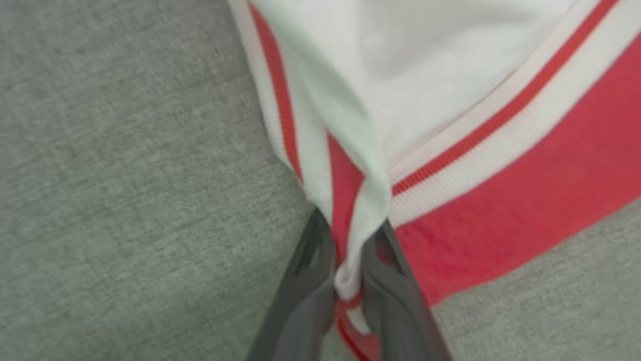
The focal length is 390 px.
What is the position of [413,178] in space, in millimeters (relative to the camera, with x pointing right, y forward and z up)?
(23, 96, 1)

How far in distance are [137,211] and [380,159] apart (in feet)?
0.191

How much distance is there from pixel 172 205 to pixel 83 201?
2.0 cm

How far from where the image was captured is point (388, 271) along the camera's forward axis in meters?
0.079

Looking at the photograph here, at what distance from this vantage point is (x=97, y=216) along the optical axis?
0.092m

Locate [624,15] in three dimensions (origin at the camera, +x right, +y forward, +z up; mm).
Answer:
(76, 94, 42)

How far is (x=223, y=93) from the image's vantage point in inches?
3.58

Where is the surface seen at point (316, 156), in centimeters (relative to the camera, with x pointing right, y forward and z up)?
(-0.1, 9.1, 0.6)

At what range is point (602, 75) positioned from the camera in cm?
9.6

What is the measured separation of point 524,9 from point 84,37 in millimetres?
100

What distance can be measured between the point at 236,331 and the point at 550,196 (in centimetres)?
9.0

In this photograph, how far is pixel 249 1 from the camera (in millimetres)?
86

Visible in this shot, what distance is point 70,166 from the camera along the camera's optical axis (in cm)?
9.0

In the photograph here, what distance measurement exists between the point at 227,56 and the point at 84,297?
0.068 m

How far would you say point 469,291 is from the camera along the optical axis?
0.352ft

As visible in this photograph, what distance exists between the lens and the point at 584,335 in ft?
0.376

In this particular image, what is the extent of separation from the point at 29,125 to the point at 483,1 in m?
0.106

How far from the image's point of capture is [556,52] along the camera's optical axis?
93 mm
